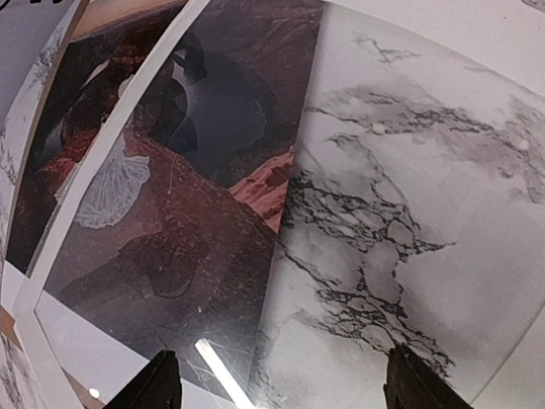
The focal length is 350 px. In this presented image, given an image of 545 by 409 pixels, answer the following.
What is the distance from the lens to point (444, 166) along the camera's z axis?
5.23 inches

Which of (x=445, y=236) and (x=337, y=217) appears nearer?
(x=445, y=236)

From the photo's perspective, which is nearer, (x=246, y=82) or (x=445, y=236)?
(x=445, y=236)

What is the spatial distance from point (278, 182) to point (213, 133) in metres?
0.051

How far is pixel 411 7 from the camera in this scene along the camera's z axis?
0.152 metres

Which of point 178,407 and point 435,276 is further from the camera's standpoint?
point 435,276

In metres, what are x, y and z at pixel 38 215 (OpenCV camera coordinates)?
(-0.209, 0.011, 0.265)

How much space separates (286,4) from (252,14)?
0.023 m

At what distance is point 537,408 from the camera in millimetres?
94

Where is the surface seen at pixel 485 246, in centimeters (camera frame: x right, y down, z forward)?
(8.4, 1.7, 11.9)

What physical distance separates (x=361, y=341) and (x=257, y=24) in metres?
0.182

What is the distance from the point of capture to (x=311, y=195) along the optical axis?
0.157 m

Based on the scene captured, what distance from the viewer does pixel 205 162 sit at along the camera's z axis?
7.29 inches

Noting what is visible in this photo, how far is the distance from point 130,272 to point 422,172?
16.7 cm

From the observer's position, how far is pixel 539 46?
4.68 inches

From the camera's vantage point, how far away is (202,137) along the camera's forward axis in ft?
0.625

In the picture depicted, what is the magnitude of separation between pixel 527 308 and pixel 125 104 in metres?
0.266

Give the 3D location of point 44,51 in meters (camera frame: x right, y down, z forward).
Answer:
(-0.311, -0.204, 0.372)

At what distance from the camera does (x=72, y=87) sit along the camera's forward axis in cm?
28.5

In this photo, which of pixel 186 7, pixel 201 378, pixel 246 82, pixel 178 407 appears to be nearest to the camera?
pixel 178 407

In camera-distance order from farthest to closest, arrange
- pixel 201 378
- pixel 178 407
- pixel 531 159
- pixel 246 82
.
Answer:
pixel 246 82 → pixel 201 378 → pixel 531 159 → pixel 178 407

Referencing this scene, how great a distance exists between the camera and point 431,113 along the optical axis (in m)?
0.139

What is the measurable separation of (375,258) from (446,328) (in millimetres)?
42
